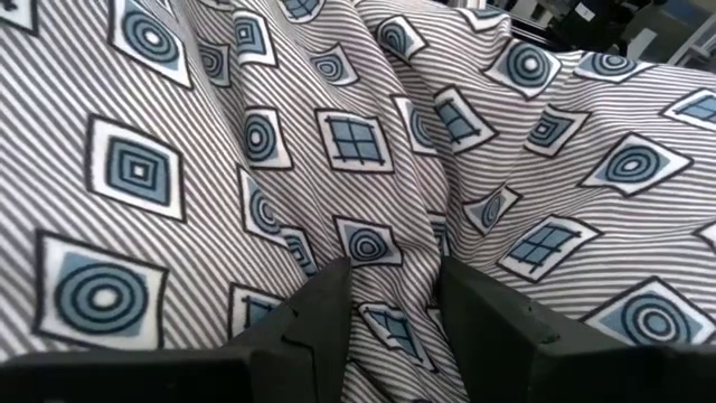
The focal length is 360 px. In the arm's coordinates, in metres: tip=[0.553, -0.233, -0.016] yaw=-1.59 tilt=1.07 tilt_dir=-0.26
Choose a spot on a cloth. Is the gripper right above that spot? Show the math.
Cloth: pixel (393, 252)
Where the gripper would land: (394, 268)
Offset right in the image ≈ -0.005 m
Offset up in the image ≈ 0.000 m
Image right, in the arm's axes = (cos(yaw), sin(yaw)) = (cos(-1.59), sin(-1.59)) = (-0.019, -1.000)
Image up, in the arm's axes = (-sin(yaw), cos(yaw)) = (1.000, -0.019)
Move = offset right × image right + offset up × image up = -0.005 × (-0.019, -1.000) + 0.000 × (1.000, -0.019) = (0.000, 0.005) m
Target = tip + move = (0.553, -0.233) + (0.000, 0.005) = (0.553, -0.228) m
Distance to move = √(0.000² + 0.005²) = 0.005 m
Lined up (within 0.02 m)? 0.005 < 0.02, so yes
